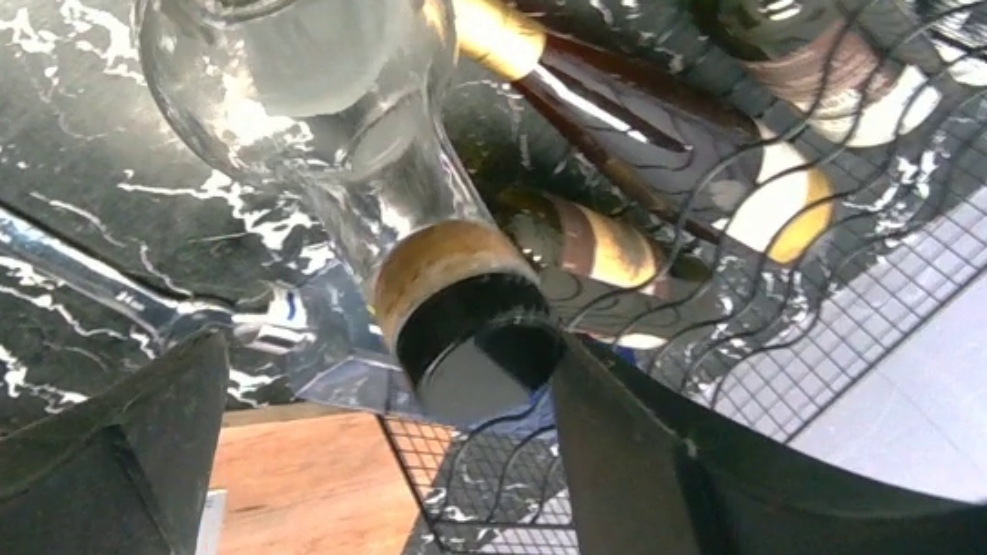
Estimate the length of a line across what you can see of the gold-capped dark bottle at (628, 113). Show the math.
Real span ≈ 5.6 cm
Edge pixels: (601, 165), (654, 66)
Apparent span = √((654 - 601)² + (165 - 66)²) = 112 px
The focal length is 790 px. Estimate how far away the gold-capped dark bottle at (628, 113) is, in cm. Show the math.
Distance from the camera = focal length × real span / apparent span = 790 × 5.6 / 112 = 39.5 cm
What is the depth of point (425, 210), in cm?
15.6
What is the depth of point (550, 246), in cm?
40.7
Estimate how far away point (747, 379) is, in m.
0.717
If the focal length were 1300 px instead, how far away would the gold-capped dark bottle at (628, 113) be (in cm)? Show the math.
Distance from the camera = focal length × real span / apparent span = 1300 × 5.6 / 112 = 65.0 cm
